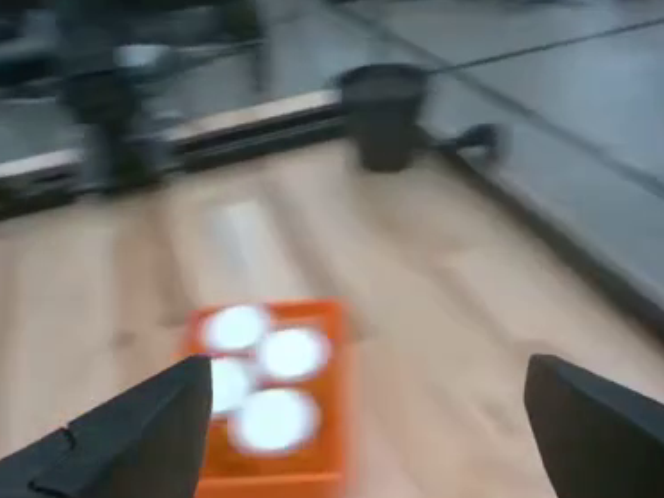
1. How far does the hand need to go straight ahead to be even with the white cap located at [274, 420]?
196 mm.
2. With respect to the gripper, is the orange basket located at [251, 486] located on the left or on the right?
Left.
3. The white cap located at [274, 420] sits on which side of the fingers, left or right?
Left.
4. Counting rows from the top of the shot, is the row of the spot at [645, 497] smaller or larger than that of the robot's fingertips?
Larger.
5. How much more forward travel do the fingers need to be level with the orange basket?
184 mm.
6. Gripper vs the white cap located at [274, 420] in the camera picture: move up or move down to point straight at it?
Down.
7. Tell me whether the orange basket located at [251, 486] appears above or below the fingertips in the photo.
Below.
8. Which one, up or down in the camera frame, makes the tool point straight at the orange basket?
Down.
